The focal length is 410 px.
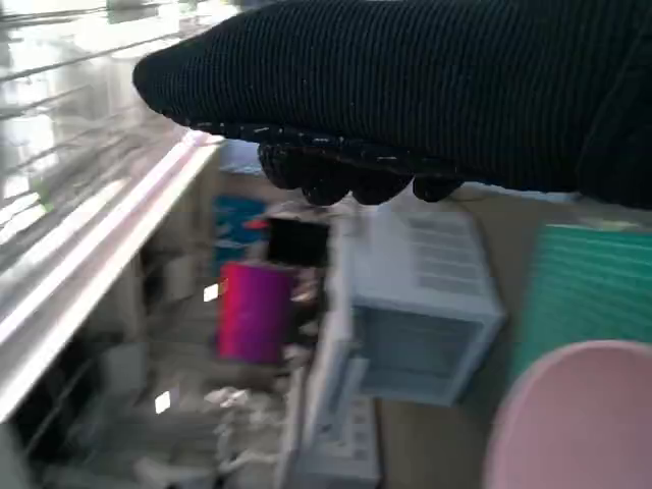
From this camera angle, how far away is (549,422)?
23.1 centimetres

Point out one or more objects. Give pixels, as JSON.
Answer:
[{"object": "bowl", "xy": [581, 422]}, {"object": "glove", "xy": [428, 93]}]

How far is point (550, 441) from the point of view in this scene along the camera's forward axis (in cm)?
23.0

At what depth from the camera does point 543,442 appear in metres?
0.23
